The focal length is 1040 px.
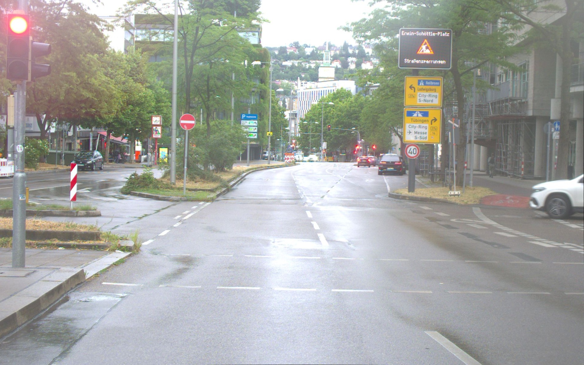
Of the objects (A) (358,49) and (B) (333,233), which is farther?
(A) (358,49)

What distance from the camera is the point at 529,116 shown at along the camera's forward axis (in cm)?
7335

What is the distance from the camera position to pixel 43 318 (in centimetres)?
1005

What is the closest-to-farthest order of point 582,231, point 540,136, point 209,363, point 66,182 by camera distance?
1. point 209,363
2. point 582,231
3. point 66,182
4. point 540,136

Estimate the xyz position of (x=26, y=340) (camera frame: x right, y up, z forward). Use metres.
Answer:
(-2.28, -1.39, 9.04)

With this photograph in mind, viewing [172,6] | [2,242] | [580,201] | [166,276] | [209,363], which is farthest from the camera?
[172,6]

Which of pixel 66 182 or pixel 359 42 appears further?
pixel 359 42

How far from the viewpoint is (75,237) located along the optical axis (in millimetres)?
17012

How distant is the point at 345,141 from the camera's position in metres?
42.2

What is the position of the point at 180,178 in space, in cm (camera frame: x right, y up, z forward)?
(-506, 1, 4795)

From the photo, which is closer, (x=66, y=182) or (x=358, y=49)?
(x=66, y=182)

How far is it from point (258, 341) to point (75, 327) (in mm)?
1865

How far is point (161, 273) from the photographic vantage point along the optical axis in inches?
541

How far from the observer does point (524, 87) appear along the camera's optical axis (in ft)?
250

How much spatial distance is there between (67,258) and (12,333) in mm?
6187

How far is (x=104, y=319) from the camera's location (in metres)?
9.96

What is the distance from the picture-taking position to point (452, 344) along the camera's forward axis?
8.91 meters

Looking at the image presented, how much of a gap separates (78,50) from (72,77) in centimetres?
220

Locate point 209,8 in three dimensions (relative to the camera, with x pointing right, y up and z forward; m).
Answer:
(-3.60, 7.56, 46.64)

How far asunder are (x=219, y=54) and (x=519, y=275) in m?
43.1

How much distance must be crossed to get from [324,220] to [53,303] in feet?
53.5

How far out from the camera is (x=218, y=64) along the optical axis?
5665 centimetres

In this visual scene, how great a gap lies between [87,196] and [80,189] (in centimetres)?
26
